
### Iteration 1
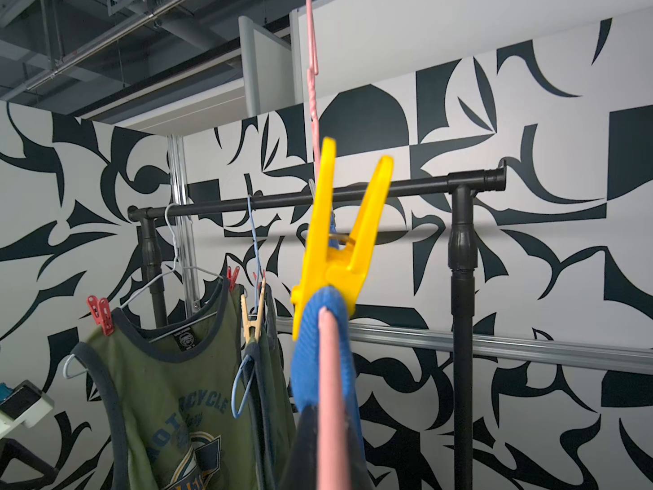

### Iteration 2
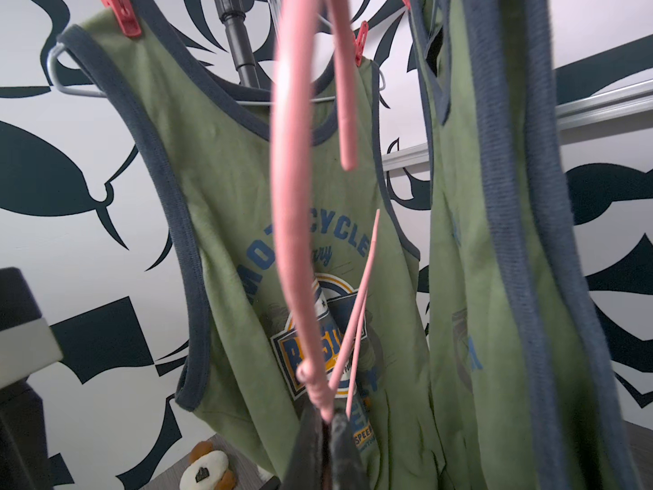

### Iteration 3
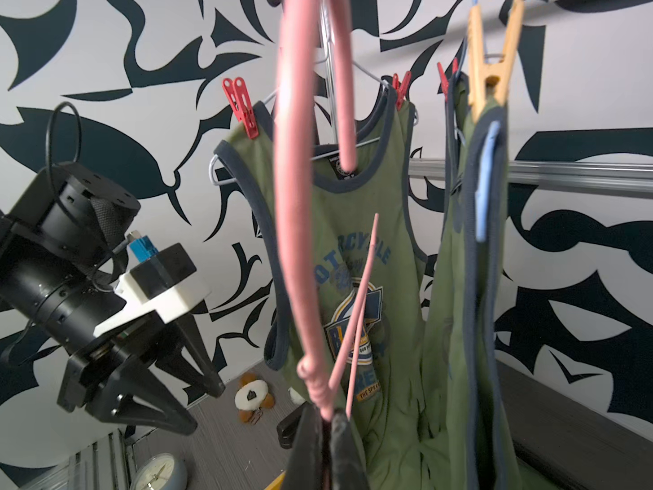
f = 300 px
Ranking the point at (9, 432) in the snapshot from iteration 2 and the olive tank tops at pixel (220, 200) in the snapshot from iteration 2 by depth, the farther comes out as the olive tank tops at pixel (220, 200) in the snapshot from iteration 2.
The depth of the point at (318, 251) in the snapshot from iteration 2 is 36 cm.
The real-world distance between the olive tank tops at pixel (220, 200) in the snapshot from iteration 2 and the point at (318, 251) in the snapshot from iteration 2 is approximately 13 cm.
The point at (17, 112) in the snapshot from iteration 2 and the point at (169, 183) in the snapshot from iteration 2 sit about 43 cm from each other.
